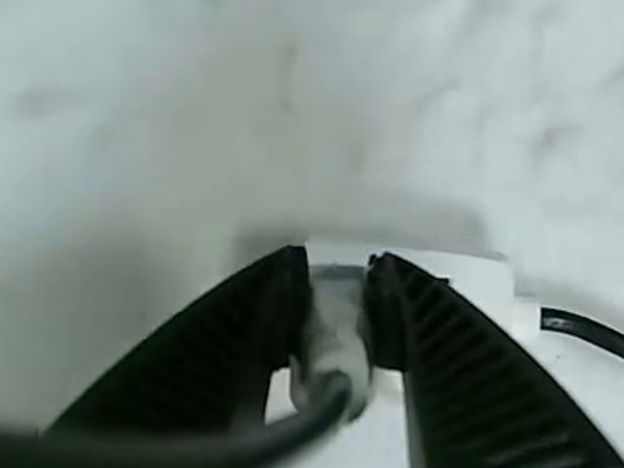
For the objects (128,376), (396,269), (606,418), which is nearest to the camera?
(128,376)

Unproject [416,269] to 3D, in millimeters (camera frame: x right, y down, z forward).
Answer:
(18, 6, 131)

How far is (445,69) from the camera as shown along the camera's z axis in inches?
7.72

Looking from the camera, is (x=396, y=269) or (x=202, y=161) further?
(x=202, y=161)

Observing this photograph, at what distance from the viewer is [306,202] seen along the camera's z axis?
19.1 centimetres

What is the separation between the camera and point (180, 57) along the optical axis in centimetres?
19.7

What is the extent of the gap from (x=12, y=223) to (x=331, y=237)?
0.077 m

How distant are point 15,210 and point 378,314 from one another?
10.7cm

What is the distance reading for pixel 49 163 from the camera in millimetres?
193

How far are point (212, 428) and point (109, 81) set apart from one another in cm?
12.5

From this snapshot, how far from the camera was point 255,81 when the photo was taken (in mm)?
196

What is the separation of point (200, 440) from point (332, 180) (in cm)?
10.7

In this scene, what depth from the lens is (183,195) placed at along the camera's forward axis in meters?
0.191

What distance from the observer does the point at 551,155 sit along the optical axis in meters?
0.192

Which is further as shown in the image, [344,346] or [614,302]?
[614,302]

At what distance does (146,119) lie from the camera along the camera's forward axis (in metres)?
0.194

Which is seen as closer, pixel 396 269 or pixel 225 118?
pixel 396 269

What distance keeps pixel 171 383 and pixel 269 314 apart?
0.066 ft

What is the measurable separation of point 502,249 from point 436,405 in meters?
0.098

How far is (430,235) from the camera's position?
0.622 feet

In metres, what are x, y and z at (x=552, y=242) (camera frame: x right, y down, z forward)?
(0.060, 0.002, 0.189)

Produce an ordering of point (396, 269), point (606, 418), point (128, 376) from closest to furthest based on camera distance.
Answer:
point (128, 376) < point (396, 269) < point (606, 418)

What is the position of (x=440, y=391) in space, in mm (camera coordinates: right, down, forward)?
(17, 20, 101)
